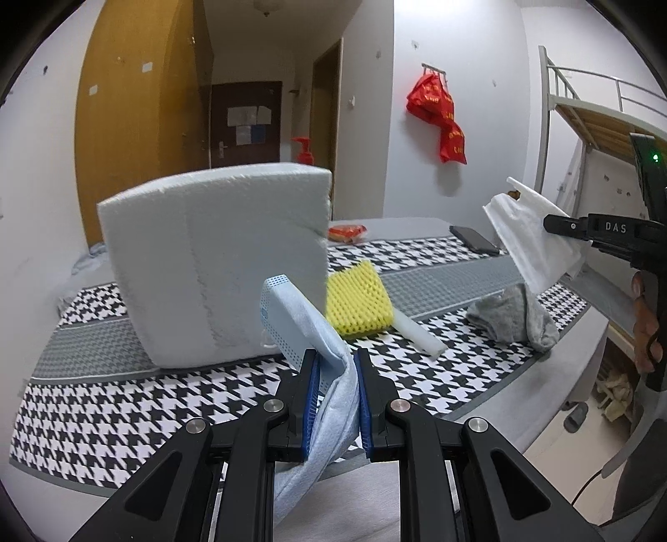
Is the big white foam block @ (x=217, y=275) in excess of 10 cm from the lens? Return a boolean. True
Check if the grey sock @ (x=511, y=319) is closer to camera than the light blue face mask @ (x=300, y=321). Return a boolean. False
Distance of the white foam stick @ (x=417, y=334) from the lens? Looking through the camera, the white foam stick @ (x=417, y=334) is about 26 cm away.
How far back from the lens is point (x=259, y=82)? The z-distance from the camera to point (x=259, y=82) is 268 cm.
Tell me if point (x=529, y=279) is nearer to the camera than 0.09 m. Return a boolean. False
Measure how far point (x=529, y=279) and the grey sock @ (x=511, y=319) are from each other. The straight-line distance between point (x=529, y=279) and the grey sock @ (x=511, y=319) is 7 cm.
